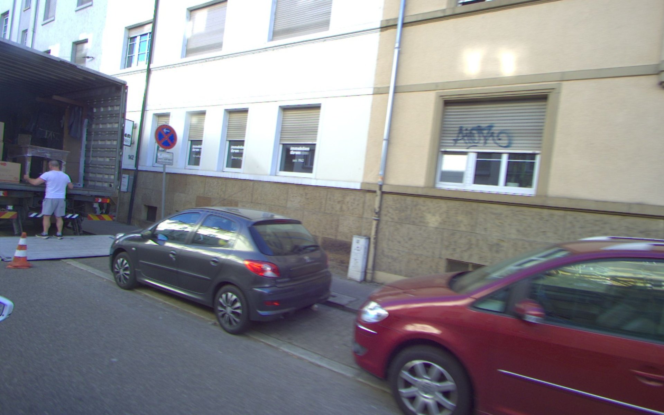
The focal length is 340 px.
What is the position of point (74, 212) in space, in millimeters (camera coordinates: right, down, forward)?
(-6437, -94, 8489)

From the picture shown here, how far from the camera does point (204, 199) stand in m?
10.2

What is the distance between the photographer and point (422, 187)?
22.6 feet

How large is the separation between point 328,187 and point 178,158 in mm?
5854

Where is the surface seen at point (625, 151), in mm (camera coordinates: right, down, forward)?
(4571, -988, 5344)

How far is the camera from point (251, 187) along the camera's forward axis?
9.24 meters

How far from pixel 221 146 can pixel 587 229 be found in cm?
898

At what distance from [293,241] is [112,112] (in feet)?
24.4

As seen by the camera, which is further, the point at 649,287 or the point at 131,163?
the point at 131,163

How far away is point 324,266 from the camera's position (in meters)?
4.81

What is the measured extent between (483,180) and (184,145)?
9.83 metres

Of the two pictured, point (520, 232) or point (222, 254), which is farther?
point (520, 232)

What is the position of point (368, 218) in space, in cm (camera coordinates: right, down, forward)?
(77, 3, 741)

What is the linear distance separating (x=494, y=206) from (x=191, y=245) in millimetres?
5106

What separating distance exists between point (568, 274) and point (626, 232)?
3.99m

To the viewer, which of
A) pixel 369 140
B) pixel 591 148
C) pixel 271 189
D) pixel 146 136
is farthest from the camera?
pixel 146 136

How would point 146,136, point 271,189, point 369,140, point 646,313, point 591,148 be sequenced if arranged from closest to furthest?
point 646,313 < point 591,148 < point 369,140 < point 271,189 < point 146,136

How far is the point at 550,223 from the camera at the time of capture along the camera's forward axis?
573 centimetres

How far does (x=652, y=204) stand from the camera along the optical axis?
512 centimetres

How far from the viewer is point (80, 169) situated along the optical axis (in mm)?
9366

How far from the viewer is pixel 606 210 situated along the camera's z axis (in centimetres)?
532

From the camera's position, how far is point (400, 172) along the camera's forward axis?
7.15 metres

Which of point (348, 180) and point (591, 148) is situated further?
point (348, 180)
